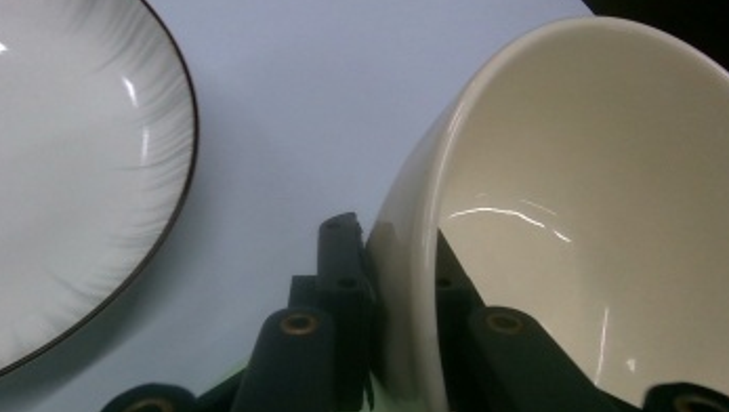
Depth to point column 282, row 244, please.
roughly 18.8 cm
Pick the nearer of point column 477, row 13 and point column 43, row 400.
point column 43, row 400
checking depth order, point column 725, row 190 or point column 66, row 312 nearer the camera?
point column 725, row 190
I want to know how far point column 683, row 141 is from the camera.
roughly 10.8 cm
